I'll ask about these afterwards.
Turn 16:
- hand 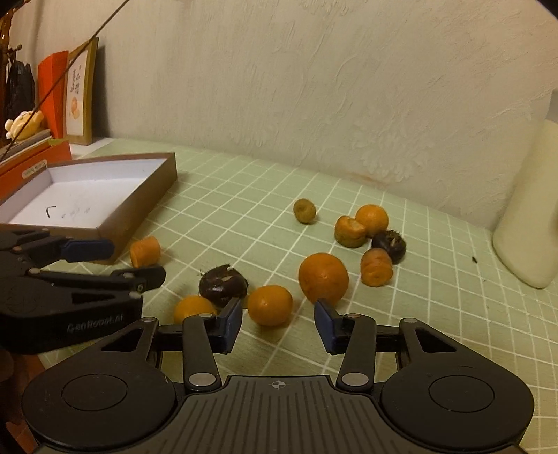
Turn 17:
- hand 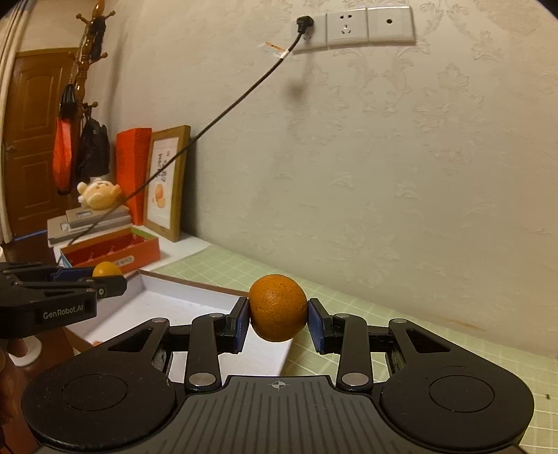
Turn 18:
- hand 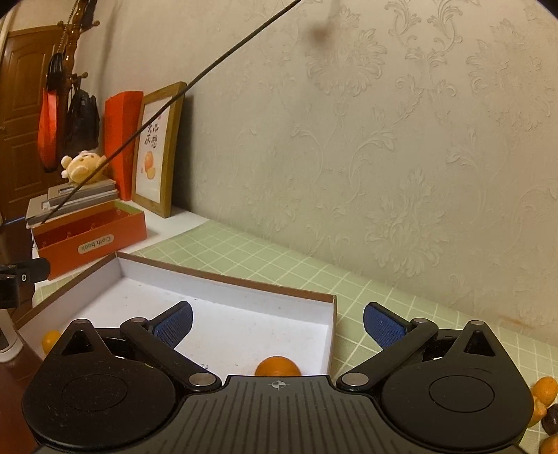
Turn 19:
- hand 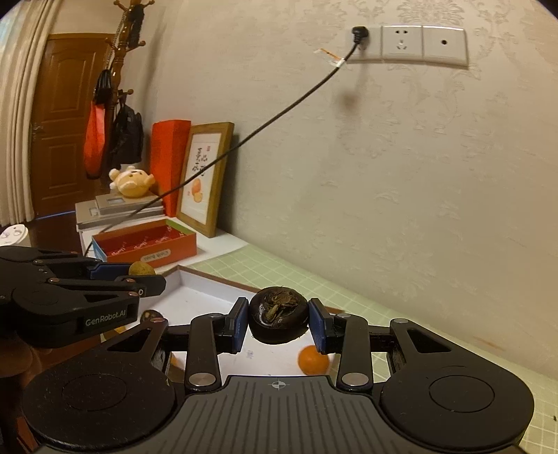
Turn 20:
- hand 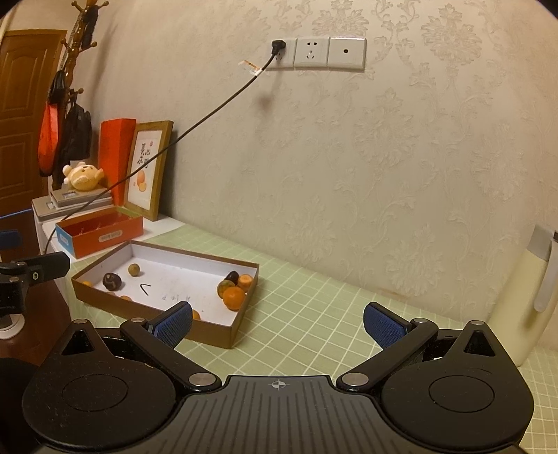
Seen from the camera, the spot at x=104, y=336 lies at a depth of 7.4 centimetres.
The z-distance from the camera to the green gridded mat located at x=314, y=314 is 47.4 centimetres.
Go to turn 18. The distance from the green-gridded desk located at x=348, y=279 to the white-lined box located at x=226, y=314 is 19.0 centimetres.
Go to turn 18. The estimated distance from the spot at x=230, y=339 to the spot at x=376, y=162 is 31.6 centimetres.
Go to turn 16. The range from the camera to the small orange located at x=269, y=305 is 18.5 centimetres.
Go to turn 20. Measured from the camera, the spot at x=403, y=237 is 52.5 centimetres away.
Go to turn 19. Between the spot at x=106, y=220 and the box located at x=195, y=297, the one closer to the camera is the box located at x=195, y=297.
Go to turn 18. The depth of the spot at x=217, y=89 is 50.9 centimetres.
